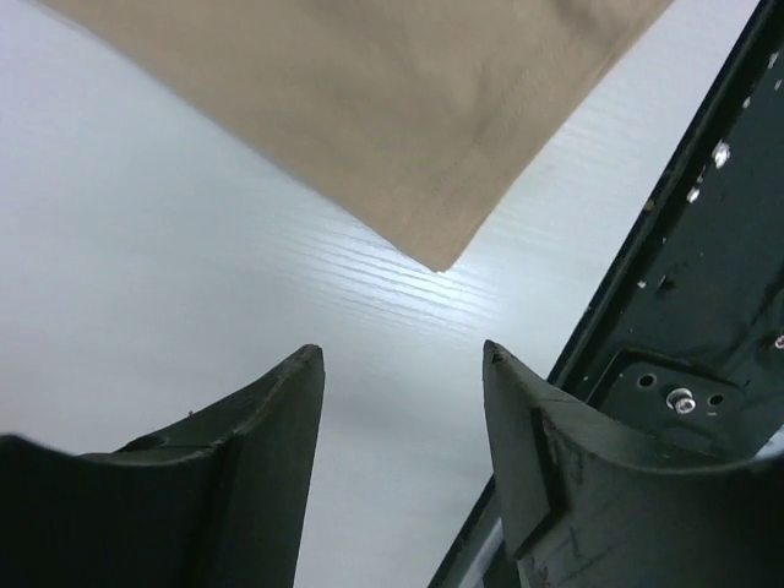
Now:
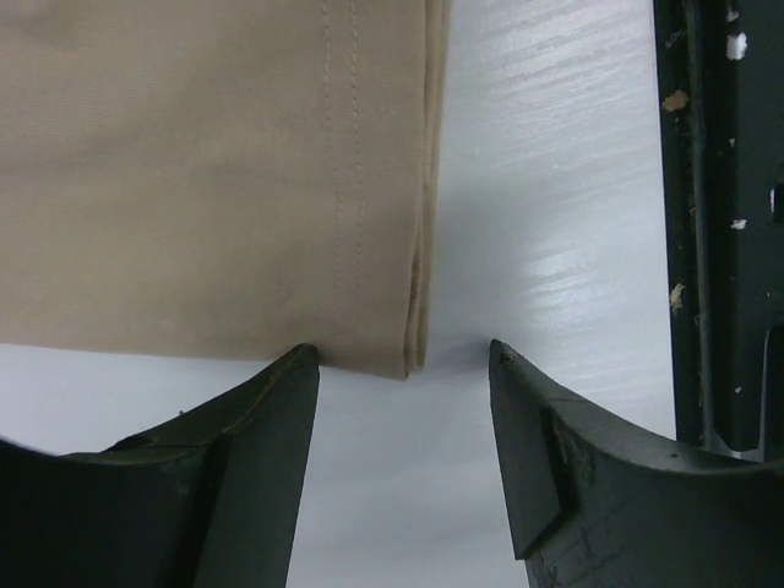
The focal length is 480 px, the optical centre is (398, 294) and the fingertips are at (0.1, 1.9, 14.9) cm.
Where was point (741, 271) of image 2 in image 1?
[627, 311]
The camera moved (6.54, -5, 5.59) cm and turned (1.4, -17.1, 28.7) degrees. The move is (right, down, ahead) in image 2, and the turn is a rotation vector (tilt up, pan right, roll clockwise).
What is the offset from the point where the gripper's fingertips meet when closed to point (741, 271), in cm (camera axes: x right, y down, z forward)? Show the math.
Match in image 1: (627, 311)
Lens distortion: small
With the camera's turn undone = (627, 311) rotated by (-1.4, 17.1, -28.7) degrees = (809, 150)
Parallax in y = 150 - 271 = -121 px
Pixels from centre = 150 - 294 = -144 px
Depth = (focal length * move down - pixels from centre * move ahead) / parallax = (480 * (-5) - (-144) * 5.59) / (-121) = (-2400 - (-804.96)) / (-121) = -1595.04 / (-121) = 13.2 cm
Right of the camera ≈ 9.6 cm
Down from the camera ≈ -0.7 cm
Offset = (right, down, depth) - fingertips = (9.6, -0.7, 13.2) - (0.1, 1.9, 14.9) = (9.5, -2.6, -1.7) cm
Between the fingers? no
